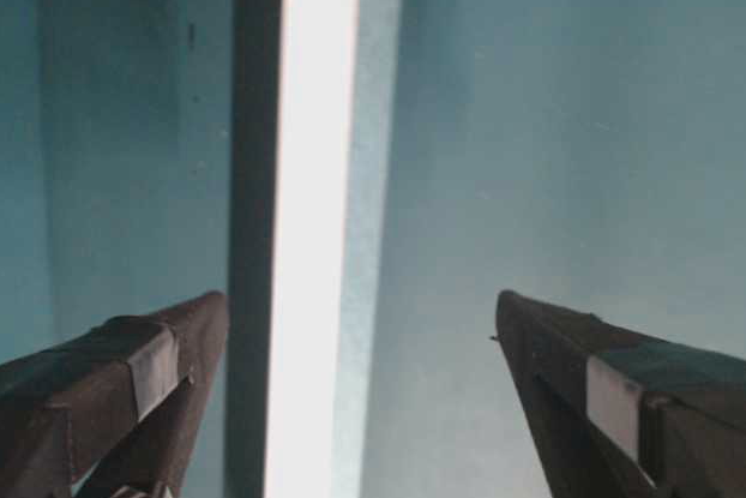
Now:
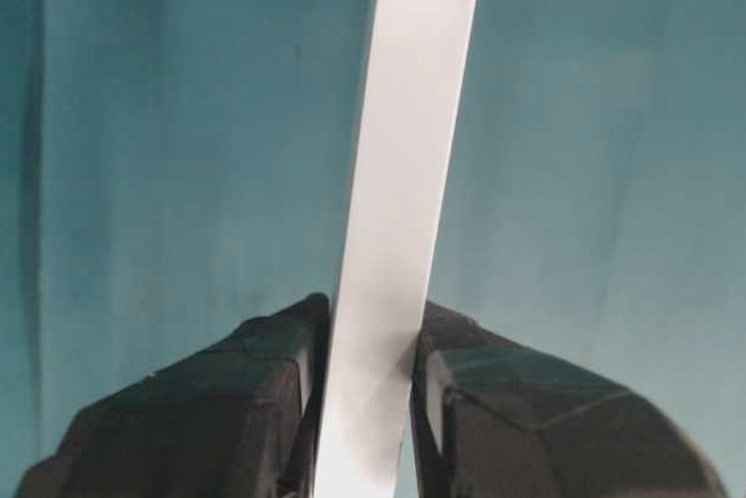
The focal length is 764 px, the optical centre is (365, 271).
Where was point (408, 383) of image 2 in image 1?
moved
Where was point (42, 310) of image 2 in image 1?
out of view
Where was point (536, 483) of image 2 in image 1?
on the gripper
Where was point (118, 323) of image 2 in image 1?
out of view
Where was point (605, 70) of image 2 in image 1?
out of view
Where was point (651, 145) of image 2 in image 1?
out of view
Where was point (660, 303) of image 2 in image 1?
out of view
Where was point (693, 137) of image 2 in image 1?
out of view
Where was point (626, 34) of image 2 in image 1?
out of view
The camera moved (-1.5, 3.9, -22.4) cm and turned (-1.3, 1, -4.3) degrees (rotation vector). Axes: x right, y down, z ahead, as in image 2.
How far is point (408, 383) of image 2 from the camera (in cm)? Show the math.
Same point in image 1: it moved, so can't triangulate
Depth ≈ 13.1 cm
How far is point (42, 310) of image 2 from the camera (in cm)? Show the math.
Same point in image 1: out of view, so can't triangulate
Depth ≈ 43.9 cm
